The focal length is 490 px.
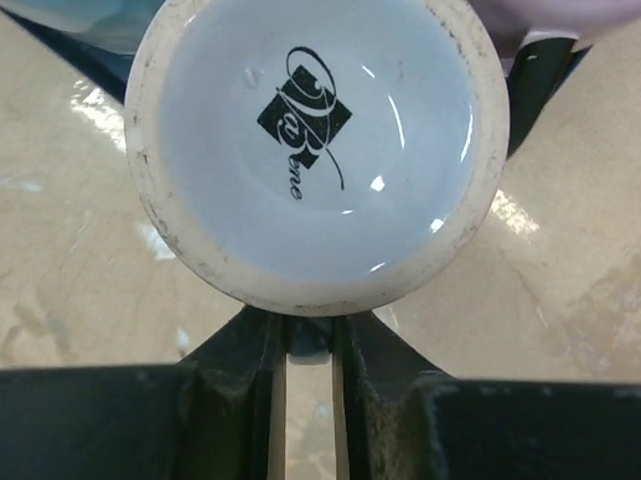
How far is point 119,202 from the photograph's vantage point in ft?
0.709

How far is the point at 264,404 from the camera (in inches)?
2.76

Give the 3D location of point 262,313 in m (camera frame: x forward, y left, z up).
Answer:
(0.107, 0.013, -0.016)

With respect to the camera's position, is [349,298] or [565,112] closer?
[349,298]

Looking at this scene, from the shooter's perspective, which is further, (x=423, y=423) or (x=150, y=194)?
(x=150, y=194)

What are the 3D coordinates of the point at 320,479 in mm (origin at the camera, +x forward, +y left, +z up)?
(247, 0, -120)

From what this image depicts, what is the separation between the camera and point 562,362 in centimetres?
23.1

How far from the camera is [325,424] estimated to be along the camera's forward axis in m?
0.240

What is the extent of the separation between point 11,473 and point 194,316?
0.203 m

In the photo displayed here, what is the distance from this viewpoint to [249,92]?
8.9cm

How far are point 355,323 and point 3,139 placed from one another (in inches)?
7.60

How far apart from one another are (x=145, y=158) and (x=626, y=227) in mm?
212

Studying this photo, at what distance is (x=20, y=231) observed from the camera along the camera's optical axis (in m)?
0.220

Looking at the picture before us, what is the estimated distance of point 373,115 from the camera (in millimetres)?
92

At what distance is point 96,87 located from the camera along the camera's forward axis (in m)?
0.204

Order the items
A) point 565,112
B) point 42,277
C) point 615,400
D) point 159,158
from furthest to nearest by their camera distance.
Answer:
point 42,277 → point 565,112 → point 159,158 → point 615,400

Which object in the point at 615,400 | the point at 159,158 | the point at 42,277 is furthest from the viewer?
the point at 42,277

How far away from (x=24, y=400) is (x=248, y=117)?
0.218ft

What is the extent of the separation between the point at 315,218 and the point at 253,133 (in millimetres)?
20

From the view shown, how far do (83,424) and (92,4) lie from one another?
132 mm

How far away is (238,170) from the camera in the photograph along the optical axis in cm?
9.0

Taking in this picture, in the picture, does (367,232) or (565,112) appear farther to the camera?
(565,112)

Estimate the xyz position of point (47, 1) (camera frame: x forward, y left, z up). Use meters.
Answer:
(0.123, 0.071, 0.062)
